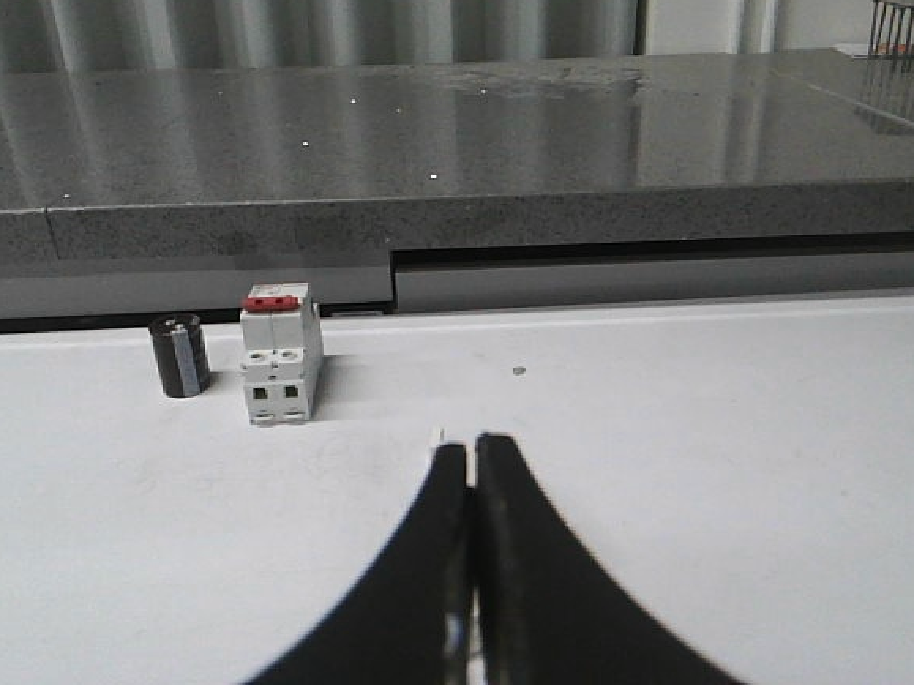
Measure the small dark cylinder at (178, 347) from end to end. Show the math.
Real size ≈ 5.2 cm
Endpoints: (172, 315), (189, 397)
Apparent size = √((189 - 172)² + (397 - 315)²) = 84 px
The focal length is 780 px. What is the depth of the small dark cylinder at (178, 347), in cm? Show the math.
Distance = focal length · real size / apparent size = 780 · 5.2 / 84 = 48.3 cm
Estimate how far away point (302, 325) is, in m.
0.45
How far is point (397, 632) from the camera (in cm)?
6.8
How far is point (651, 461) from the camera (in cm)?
42.2
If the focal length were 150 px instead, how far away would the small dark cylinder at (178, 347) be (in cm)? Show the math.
Distance = focal length · real size / apparent size = 150 · 5.2 / 84 = 9.3 cm
